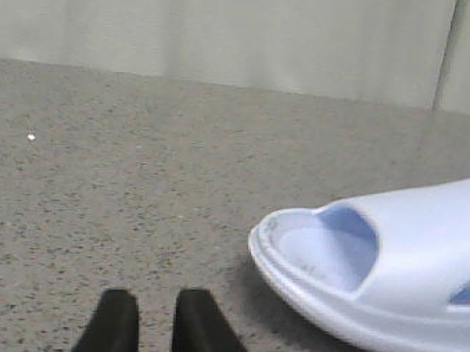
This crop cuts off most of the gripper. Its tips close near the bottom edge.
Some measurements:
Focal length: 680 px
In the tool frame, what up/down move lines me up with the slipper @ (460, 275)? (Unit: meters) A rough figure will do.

down: 0.07

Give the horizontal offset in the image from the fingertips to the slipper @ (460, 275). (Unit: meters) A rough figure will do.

right: 0.12

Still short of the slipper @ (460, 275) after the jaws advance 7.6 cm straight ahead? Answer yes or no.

yes

